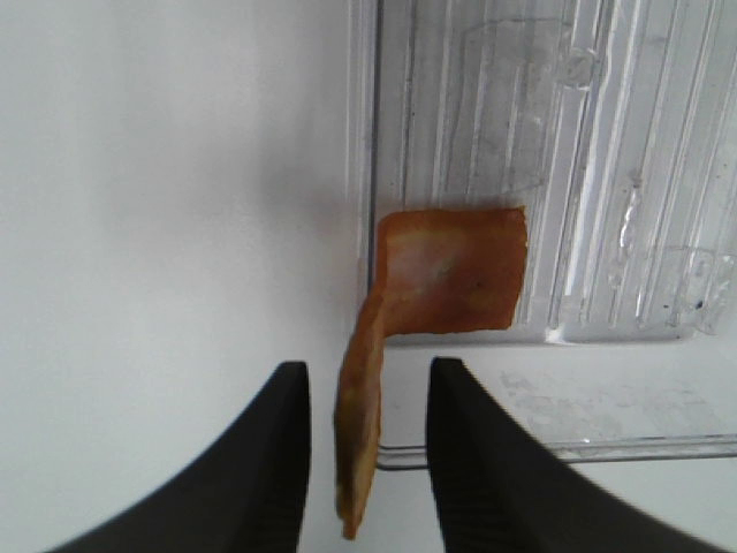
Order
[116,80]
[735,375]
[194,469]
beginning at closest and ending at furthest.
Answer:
1. [194,469]
2. [116,80]
3. [735,375]

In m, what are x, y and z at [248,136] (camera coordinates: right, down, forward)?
(-0.035, -0.033, 0.166)

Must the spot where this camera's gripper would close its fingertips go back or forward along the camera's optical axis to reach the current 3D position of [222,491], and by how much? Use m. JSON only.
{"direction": "back", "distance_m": 0.049}

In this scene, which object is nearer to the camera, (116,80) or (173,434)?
(116,80)

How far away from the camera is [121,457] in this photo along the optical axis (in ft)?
0.662

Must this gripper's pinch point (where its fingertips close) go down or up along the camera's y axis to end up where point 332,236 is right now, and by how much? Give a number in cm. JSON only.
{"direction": "up", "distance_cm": 3.6}

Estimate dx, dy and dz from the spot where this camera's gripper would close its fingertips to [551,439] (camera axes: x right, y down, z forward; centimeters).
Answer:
(5.2, 2.1, 4.1)

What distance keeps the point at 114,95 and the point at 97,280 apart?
5.7 cm

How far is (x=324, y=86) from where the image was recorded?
0.536ft

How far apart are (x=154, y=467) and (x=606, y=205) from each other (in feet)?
0.590

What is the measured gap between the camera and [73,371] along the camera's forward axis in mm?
188

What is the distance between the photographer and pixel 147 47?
0.509ft

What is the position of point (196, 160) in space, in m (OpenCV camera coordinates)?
(-0.050, -0.027, 0.167)

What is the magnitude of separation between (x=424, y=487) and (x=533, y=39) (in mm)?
164

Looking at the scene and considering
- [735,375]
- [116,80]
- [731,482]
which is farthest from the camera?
[731,482]

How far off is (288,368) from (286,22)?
9.7 centimetres

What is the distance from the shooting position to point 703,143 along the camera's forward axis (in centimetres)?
18.1

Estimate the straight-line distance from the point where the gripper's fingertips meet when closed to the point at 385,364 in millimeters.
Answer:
78

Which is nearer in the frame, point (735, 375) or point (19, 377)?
point (19, 377)

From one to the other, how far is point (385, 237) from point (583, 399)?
8.0 centimetres

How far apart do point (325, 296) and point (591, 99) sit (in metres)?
0.103

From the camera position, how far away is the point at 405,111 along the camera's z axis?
0.552 ft

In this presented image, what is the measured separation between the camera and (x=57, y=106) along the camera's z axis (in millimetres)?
158

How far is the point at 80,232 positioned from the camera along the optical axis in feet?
0.562

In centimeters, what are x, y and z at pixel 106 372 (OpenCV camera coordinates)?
(-8.6, 4.0, 18.9)

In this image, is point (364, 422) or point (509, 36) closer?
point (364, 422)

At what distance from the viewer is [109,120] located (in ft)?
0.527
